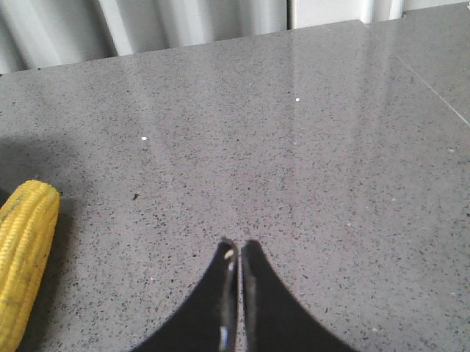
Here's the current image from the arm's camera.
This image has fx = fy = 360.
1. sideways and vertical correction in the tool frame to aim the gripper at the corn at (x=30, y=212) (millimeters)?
left: 166, then down: 66
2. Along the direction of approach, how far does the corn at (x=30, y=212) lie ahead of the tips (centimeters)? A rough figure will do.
17
